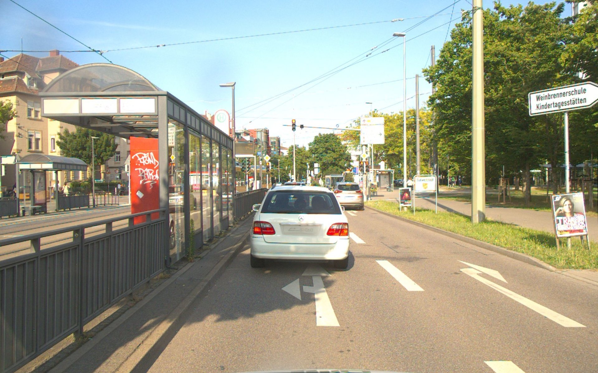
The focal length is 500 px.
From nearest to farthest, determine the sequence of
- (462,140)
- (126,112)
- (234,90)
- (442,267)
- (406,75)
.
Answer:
(126,112), (442,267), (234,90), (406,75), (462,140)

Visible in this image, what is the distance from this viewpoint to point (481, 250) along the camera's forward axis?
12107 mm

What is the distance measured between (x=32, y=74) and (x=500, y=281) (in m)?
68.9

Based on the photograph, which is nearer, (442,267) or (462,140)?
(442,267)

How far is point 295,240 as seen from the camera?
8104 mm

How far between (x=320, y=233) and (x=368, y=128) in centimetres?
3052

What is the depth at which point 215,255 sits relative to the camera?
31.7 feet

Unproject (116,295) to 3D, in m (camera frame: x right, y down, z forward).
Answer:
(-1.97, 1.13, 5.29)

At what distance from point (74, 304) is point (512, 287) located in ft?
20.1

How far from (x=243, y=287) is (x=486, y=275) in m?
4.22

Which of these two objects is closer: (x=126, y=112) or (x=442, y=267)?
(x=126, y=112)

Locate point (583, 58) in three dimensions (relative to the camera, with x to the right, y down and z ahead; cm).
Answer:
(947, -405, 1703)

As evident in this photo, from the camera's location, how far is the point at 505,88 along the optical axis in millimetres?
23137

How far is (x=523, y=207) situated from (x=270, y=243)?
19.3m

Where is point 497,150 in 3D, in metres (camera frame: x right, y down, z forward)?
(10.69, -1.73, 27.70)

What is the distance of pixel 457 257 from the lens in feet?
35.3

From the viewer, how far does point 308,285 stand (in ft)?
25.3

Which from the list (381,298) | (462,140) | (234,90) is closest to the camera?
(381,298)

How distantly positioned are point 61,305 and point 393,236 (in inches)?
473

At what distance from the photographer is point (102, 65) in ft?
23.8

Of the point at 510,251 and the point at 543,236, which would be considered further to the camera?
the point at 543,236

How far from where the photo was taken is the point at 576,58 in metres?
16.6

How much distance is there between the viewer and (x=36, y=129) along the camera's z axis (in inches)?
2512
